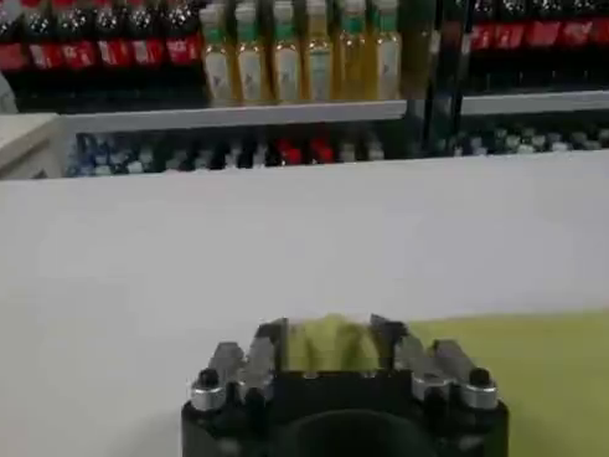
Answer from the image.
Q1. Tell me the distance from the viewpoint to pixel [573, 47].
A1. It's roughly 885 mm from the lens.

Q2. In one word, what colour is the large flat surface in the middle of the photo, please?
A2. White

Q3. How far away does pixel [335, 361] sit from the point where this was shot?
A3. The camera is 203 mm from pixel [335, 361].

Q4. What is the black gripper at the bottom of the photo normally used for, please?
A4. Grasping and holding objects

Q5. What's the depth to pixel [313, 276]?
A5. The camera is 277 mm from pixel [313, 276].

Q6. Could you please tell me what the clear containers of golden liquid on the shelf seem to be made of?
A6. They seem to be made of glass or clear plastic.

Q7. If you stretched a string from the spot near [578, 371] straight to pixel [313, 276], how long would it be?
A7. Around 157 mm, point to point.

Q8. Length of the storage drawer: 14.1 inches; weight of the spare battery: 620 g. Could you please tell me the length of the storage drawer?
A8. The storage drawer is 14.1 inches long.

